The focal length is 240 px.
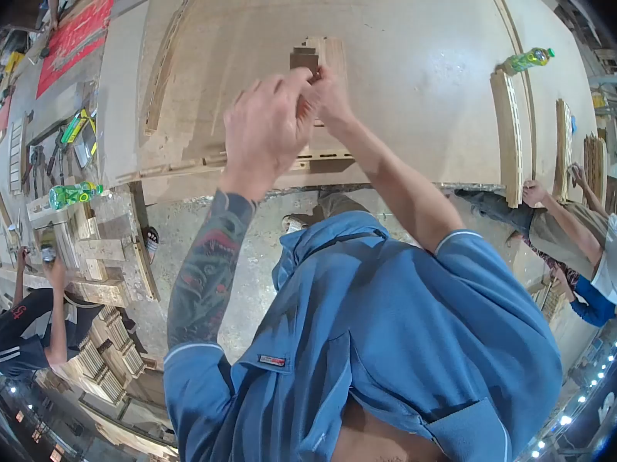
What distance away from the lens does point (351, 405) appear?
5.85 inches

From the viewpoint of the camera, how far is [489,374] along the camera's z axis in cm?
12.4

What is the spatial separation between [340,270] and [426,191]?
0.180 metres

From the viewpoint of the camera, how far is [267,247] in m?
1.448

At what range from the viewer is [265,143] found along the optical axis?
0.212 m

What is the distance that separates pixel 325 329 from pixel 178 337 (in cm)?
17.4

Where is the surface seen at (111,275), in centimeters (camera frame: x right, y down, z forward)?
(-76.3, 17.2, 66.8)

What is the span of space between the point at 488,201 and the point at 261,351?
1291 mm

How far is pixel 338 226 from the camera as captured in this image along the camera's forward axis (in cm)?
58.8

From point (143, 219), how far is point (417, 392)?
1640mm

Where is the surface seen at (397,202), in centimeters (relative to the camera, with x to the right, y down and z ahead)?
(13.1, -4.2, 33.2)

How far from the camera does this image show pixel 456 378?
0.134m

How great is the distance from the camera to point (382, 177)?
1.095 feet

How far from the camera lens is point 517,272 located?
1.822 meters

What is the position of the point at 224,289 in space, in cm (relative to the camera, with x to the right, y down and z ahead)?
(-9.7, 6.7, 25.5)

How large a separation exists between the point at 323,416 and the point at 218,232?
0.195 meters

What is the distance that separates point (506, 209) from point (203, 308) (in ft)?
4.215

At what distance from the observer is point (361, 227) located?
1.879ft
